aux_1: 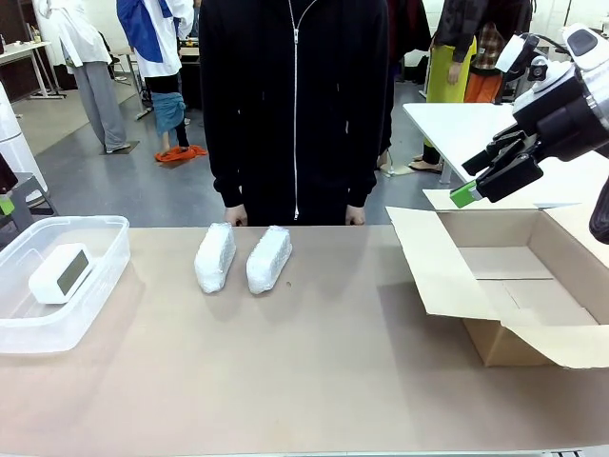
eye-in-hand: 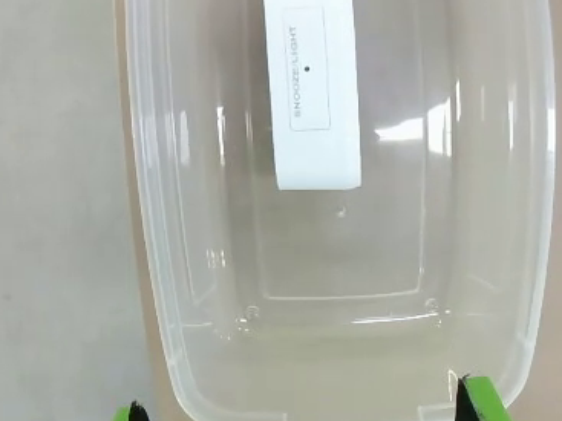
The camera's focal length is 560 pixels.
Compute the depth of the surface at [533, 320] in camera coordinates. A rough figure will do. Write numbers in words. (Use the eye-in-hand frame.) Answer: eleven inches
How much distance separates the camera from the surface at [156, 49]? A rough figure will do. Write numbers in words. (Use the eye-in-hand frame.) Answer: eleven inches
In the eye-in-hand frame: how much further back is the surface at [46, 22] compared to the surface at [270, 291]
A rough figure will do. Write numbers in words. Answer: thirty-one inches
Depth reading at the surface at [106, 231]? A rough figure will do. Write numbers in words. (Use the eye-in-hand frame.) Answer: fifty-one inches
